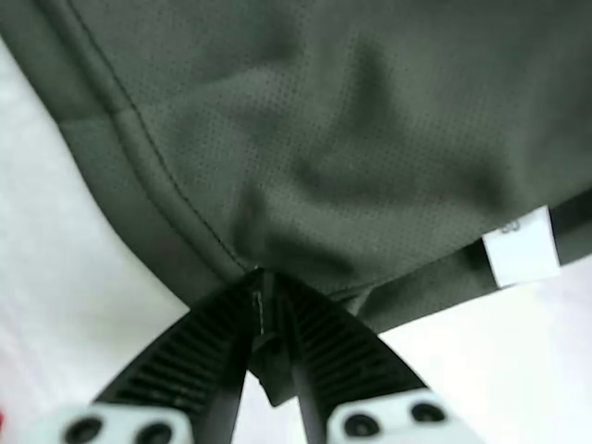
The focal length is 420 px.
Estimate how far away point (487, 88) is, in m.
0.10
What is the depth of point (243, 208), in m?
0.11
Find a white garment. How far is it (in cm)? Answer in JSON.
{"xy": [506, 355], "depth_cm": 12.8}
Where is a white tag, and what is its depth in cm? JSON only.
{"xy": [521, 249], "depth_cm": 11.0}
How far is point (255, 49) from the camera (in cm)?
9.6
